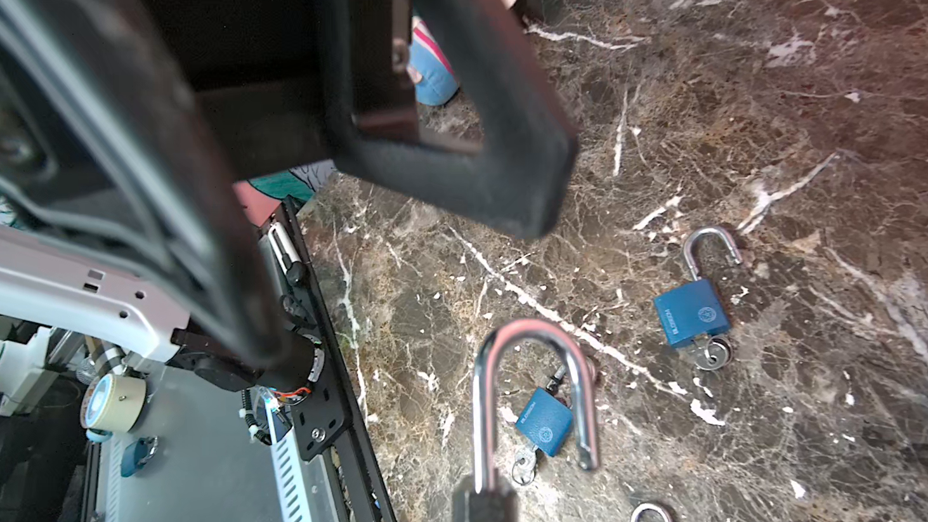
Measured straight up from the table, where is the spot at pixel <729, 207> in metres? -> approx. 0.00 m
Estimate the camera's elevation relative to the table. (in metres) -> approx. 0.30 m
